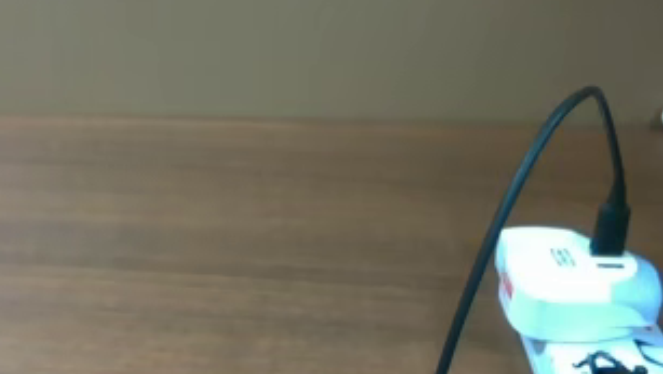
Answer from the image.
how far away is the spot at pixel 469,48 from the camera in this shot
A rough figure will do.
Around 62 cm
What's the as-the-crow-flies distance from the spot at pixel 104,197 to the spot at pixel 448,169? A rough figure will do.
Around 27 cm
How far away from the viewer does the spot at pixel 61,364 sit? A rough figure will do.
Around 35 cm
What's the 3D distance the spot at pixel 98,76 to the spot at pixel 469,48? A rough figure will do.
Around 33 cm
